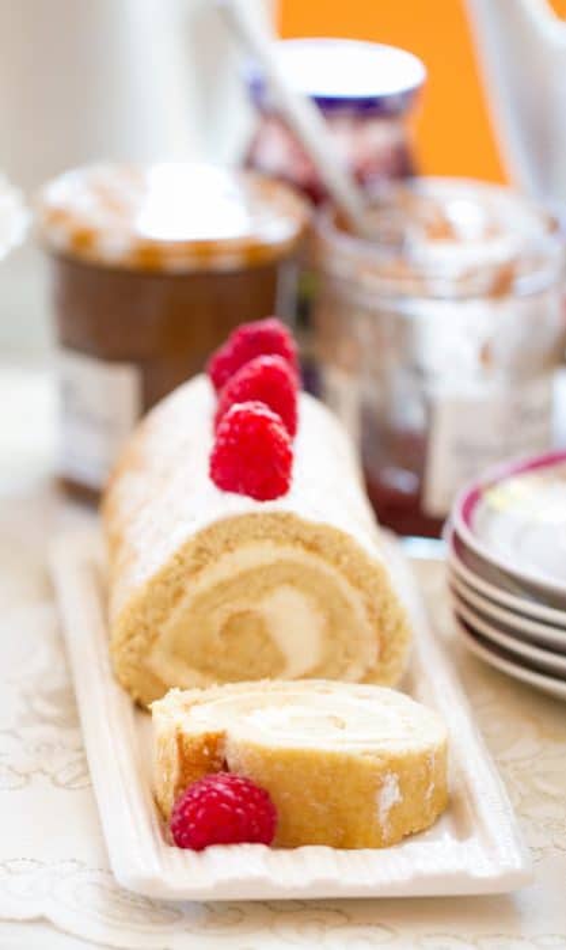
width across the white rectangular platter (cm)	11.5
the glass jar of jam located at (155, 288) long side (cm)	10.6
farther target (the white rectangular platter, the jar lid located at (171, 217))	jar lid
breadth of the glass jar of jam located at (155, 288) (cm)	6.8
